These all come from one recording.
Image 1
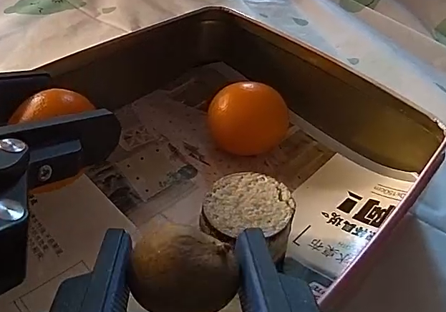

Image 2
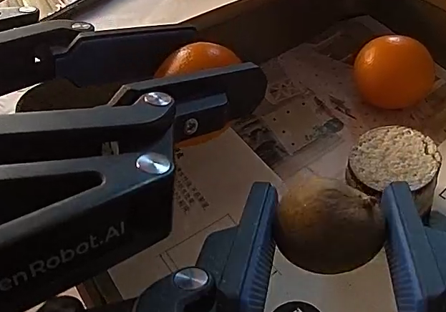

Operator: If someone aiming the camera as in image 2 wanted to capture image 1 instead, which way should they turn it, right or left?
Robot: Right.
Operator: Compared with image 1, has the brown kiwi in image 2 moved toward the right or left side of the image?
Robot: Right.
